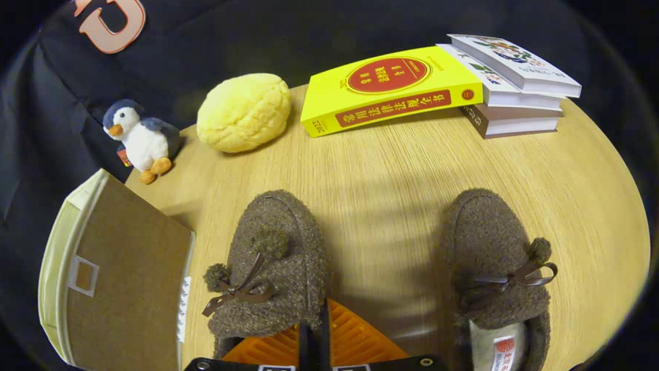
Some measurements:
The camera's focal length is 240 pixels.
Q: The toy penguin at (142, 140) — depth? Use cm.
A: ~40.4 centimetres
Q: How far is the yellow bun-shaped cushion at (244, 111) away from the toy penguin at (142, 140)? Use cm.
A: ~29.3 centimetres
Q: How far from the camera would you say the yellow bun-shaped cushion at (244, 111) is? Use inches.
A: ~12.9 inches
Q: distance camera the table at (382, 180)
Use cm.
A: ~28.4 centimetres
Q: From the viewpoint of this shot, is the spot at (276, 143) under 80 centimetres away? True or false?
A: true
